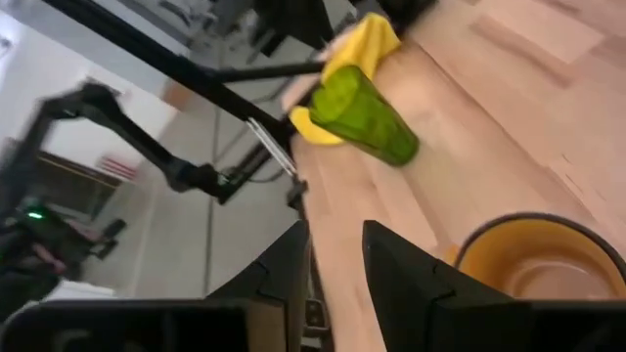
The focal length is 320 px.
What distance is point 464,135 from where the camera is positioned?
1.401 ft

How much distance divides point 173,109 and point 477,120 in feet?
16.872

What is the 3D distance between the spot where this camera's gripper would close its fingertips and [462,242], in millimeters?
315

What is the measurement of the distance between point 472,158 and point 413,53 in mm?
258

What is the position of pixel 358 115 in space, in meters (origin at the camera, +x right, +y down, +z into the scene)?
(0.058, -0.076, 0.389)

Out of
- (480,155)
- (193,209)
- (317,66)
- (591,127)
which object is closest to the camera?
(591,127)

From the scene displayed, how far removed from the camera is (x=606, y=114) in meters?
0.320

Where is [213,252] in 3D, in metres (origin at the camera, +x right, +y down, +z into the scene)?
(-0.781, 0.600, 2.570)

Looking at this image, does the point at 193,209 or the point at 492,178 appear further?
the point at 193,209

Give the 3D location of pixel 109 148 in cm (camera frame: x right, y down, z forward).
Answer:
(-288.2, -43.2, 453.5)

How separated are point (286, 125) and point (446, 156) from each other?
1.324 ft

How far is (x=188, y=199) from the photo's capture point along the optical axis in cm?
343.3

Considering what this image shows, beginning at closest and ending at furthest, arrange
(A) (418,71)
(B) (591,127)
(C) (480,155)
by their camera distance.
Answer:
(B) (591,127) < (C) (480,155) < (A) (418,71)

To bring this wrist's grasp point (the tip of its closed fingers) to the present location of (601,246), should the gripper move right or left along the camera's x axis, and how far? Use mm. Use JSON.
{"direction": "right", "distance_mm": 182}

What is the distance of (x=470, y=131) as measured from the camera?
422 millimetres

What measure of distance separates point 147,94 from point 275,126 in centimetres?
471.3

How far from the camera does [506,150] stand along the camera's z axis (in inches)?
14.89

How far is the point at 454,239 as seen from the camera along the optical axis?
38.0cm

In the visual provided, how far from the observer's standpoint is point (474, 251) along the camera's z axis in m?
0.273

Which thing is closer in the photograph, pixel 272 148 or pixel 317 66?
pixel 317 66

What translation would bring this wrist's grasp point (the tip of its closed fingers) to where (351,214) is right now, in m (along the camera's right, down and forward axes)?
(0.055, 0.040, 0.408)

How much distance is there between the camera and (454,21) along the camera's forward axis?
0.526 m

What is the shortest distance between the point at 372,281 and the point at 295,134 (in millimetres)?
671

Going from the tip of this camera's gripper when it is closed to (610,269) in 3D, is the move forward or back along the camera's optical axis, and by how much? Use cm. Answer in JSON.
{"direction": "forward", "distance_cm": 10.1}

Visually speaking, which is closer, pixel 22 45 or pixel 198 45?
pixel 22 45

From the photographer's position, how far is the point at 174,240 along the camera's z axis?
3270 mm

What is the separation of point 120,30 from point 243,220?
2003mm
